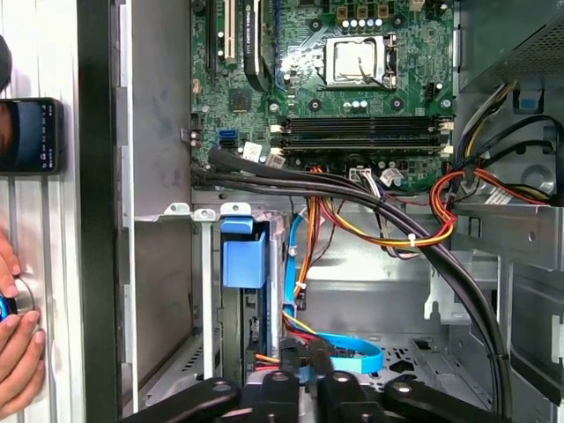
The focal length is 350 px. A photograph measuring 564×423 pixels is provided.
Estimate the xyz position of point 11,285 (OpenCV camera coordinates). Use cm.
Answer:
(-28.1, 7.3, 35.8)

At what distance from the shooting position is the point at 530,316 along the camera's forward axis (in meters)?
0.26

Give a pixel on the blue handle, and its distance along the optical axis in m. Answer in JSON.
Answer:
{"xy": [243, 256], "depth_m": 0.194}

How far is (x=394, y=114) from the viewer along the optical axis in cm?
31.9

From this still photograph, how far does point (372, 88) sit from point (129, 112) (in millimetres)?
219

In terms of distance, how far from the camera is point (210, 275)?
0.20m

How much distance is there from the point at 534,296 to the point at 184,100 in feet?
1.10

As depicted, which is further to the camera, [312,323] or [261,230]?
[312,323]

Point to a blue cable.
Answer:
(371, 359)

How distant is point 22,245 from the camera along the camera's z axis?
380 millimetres

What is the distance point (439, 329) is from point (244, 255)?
243 mm

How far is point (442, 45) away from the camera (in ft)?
1.03

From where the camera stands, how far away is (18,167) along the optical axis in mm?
363

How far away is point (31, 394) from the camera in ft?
1.22

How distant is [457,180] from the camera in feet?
0.99

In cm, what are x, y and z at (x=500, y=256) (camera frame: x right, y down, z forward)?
(14.7, 2.8, 23.3)

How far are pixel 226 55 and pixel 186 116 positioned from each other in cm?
6.8

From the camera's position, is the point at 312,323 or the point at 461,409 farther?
the point at 312,323

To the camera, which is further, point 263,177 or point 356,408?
point 263,177
